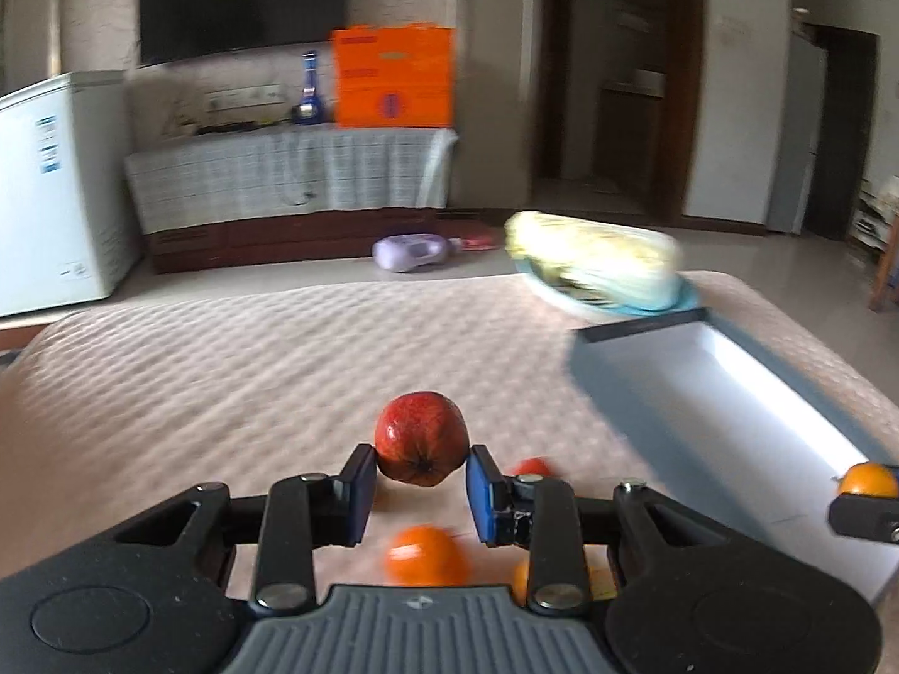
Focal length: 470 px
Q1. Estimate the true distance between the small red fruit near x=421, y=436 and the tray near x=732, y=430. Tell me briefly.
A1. That's roughly 312 mm.

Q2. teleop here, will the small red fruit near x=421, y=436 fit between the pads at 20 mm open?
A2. No.

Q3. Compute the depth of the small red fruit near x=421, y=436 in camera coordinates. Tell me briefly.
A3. Depth: 148 mm.

